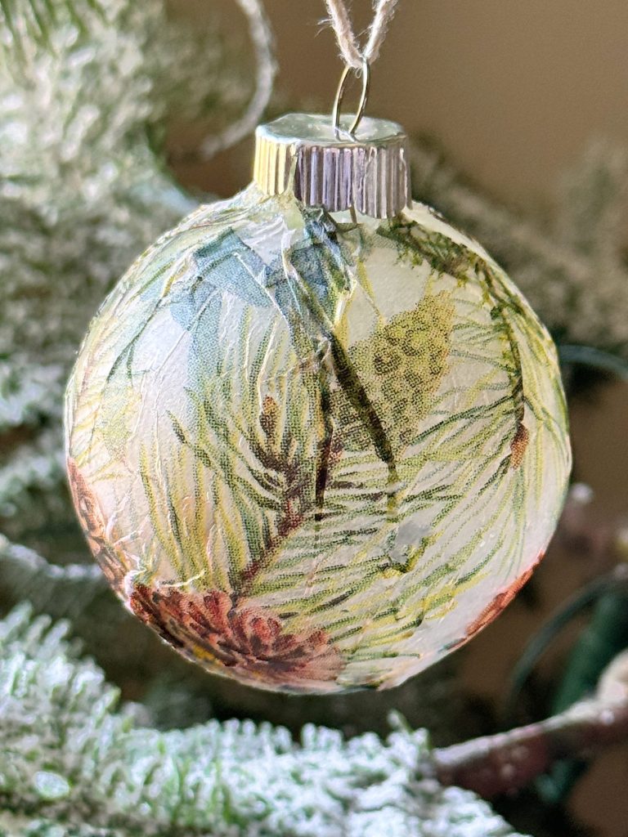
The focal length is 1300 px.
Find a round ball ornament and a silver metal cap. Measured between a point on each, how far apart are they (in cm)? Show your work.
Round ball ornament: at (318, 423), depth ≈ 16.3 cm
Silver metal cap: at (335, 163), depth ≈ 17.0 cm
Difference across the image ≈ 3.4 cm
Depth difference = 17.0 - 16.3 = 0.7 cm
Total distance = √(difference across the image² + depth difference²) = √(3.4² + 0.7²) = 3.5 cm
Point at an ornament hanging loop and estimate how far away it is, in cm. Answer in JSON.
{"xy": [342, 96], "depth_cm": 17.4}
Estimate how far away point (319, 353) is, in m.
0.164
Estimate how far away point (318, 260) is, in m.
0.168
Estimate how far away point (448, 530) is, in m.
0.169
